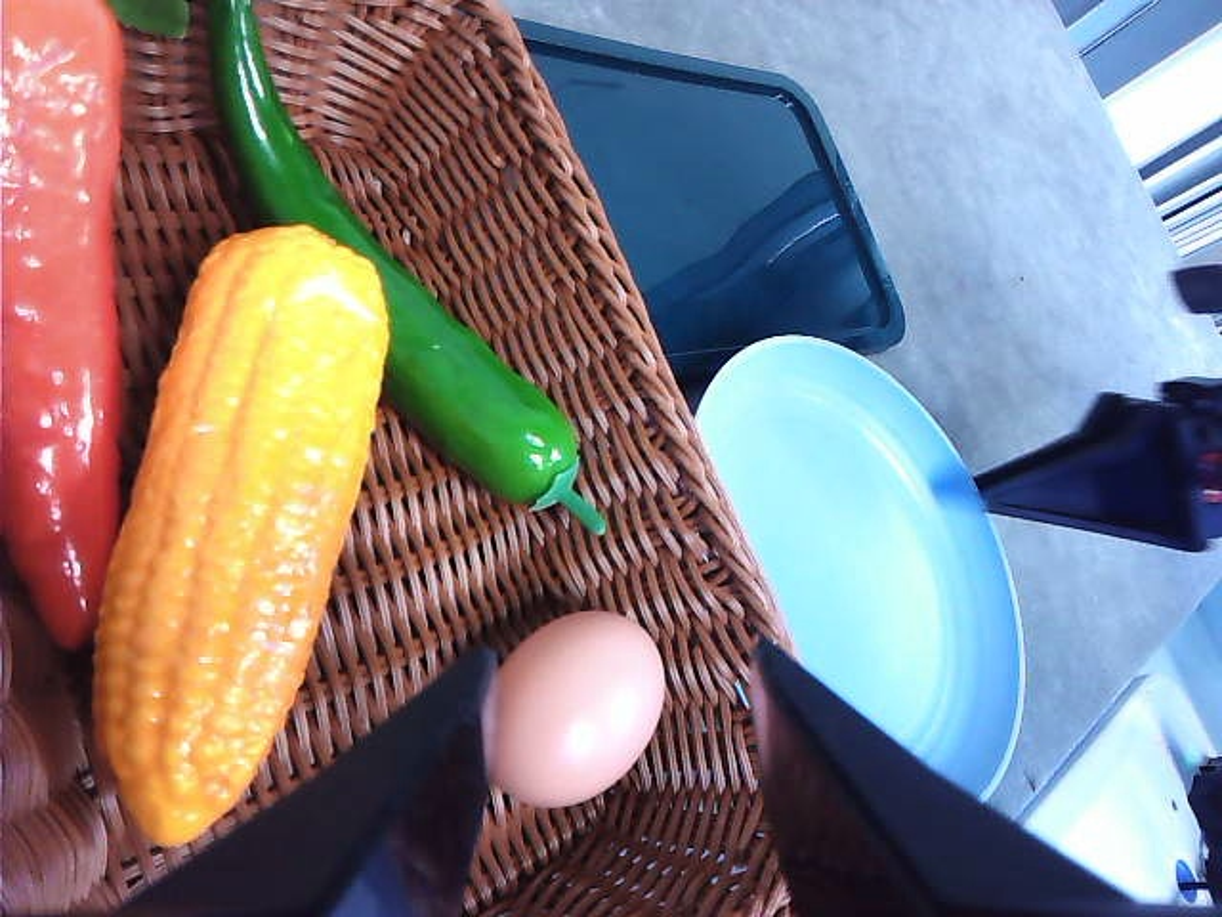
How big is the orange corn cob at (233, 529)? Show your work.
Real size ≈ 13.4 cm
Endpoints: (149, 836), (315, 232)
Size in the image = √((315 − 149)² + (836 − 232)²) = 626 px
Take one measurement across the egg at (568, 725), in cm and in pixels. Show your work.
Real size ≈ 5.4 cm
Endpoints: (542, 806), (606, 612)
Size in the image = √((606 − 542)² + (806 − 612)²) = 204 px
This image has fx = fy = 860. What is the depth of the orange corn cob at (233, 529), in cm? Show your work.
Distance = focal length × real size ÷ size in the image = 860 × 13.4 ÷ 626 = 18.4 cm
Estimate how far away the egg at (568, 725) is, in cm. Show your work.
Distance = focal length × real size ÷ size in the image = 860 × 5.4 ÷ 204 = 22.8 cm
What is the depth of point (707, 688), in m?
0.26
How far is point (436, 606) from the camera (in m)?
0.25
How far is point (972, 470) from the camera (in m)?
0.48
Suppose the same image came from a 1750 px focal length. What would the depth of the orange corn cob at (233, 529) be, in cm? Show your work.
Distance = focal length × real size ÷ size in the image = 1750 × 13.4 ÷ 626 = 37.5 cm
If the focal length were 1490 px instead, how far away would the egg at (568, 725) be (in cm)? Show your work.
Distance = focal length × real size ÷ size in the image = 1490 × 5.4 ÷ 204 = 39.4 cm
